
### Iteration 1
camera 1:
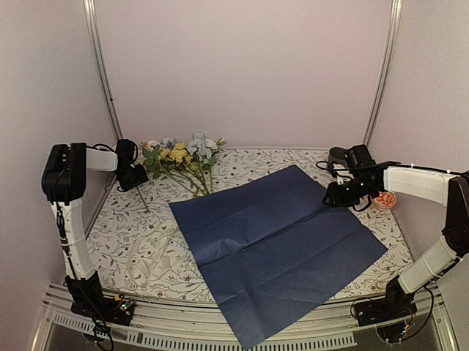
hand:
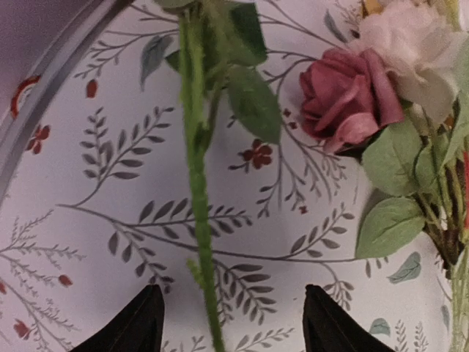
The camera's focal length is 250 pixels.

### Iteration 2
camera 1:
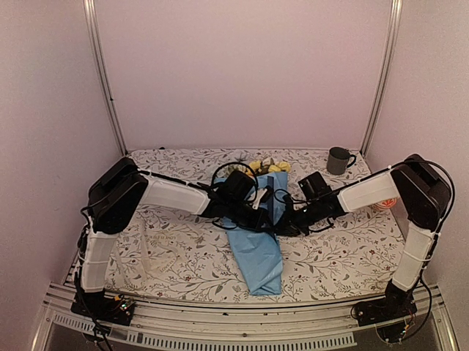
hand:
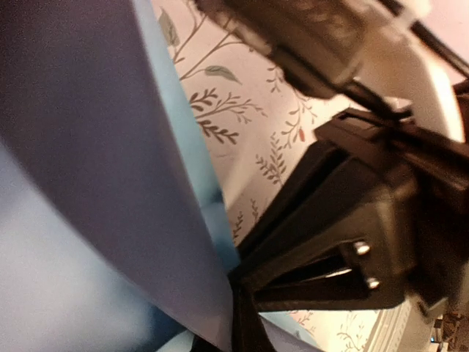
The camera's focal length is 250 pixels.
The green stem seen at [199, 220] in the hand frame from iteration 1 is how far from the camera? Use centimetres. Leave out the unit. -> 10.4
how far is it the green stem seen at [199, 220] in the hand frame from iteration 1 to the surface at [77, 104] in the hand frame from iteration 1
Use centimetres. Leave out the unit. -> 8.0
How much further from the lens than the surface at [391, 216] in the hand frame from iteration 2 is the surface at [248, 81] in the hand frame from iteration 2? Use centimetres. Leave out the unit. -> 10.0
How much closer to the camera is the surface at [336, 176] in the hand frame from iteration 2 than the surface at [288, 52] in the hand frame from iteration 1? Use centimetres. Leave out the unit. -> 4.4
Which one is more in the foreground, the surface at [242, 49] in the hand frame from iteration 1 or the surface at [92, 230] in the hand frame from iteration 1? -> surface at [92, 230] in the hand frame from iteration 1
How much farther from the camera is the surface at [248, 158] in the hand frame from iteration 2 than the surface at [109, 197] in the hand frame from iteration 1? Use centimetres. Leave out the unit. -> 5.2
